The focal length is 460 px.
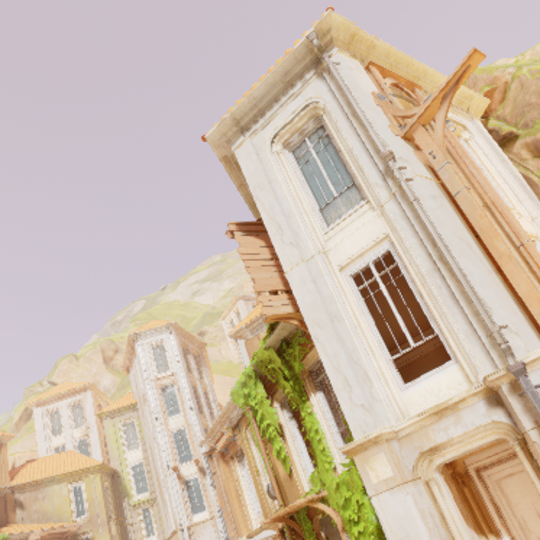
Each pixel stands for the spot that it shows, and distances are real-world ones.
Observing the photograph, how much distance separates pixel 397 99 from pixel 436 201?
11.1ft

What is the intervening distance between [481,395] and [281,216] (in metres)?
5.63

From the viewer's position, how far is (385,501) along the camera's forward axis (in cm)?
718

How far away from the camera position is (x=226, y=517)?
18782mm

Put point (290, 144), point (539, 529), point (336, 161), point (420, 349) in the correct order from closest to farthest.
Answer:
point (539, 529) → point (336, 161) → point (290, 144) → point (420, 349)

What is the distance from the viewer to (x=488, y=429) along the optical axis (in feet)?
23.1

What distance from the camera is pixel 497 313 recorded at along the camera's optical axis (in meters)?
7.23

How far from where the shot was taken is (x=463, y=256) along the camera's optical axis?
7830 mm

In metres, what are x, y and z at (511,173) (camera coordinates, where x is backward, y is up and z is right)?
(-12.94, 2.56, 6.59)

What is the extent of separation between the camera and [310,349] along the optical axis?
1284cm

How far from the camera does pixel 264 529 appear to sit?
51.6 ft

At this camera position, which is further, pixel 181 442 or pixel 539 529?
pixel 181 442

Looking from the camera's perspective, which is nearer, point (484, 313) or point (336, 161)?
point (484, 313)

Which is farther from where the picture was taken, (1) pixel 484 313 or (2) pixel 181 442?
(2) pixel 181 442

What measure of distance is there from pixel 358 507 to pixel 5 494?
3196 centimetres

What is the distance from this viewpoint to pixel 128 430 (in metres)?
40.1

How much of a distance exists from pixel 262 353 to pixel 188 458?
23791 mm

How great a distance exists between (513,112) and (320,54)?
642cm

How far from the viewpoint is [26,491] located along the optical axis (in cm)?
3252

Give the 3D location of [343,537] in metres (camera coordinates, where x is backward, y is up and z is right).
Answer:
(-11.16, -6.97, 1.93)

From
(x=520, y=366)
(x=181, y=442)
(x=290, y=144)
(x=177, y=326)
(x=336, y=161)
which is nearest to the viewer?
(x=520, y=366)

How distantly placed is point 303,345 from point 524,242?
623 centimetres

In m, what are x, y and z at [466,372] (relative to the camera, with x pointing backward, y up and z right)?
(-7.45, -1.72, 3.27)
